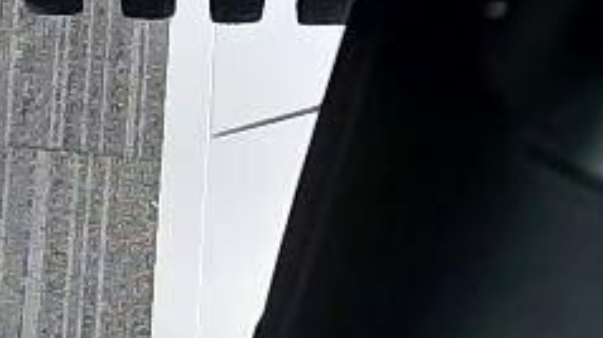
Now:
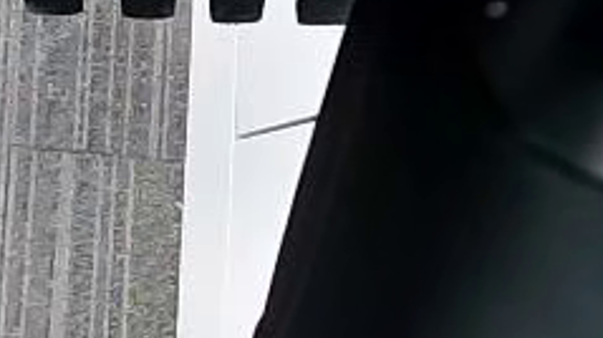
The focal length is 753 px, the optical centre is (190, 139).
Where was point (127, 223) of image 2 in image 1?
[102, 221]
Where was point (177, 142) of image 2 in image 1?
[154, 141]
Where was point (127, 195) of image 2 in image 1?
[102, 193]
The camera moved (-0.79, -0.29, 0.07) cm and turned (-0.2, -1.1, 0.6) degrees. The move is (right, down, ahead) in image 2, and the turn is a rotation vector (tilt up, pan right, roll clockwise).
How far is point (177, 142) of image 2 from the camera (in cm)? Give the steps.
Same point in image 1: (154, 141)
Lens distortion: small
Without the rotation = (154, 141) rotated by (0.2, 1.1, -0.6) degrees = (168, 139)
Parallax in x = 168 − 177 = -9 px, too small to triangulate
Depth ≈ 64.7 cm
